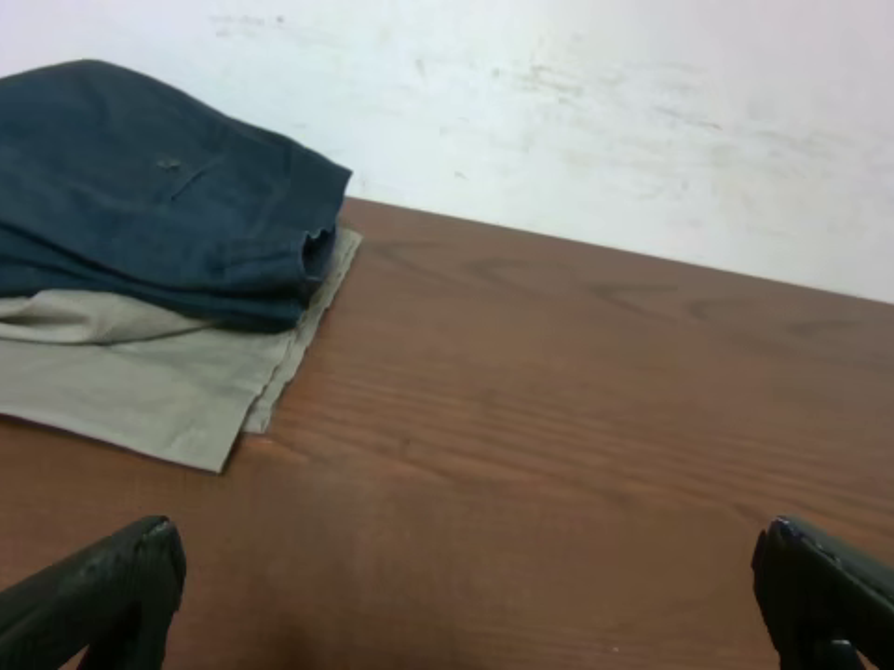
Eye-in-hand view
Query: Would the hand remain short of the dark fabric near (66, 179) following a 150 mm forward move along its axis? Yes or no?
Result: Yes
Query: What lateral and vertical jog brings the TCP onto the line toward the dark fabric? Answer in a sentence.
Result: You point straight at the dark fabric after moving 224 mm to the left and 5 mm up.
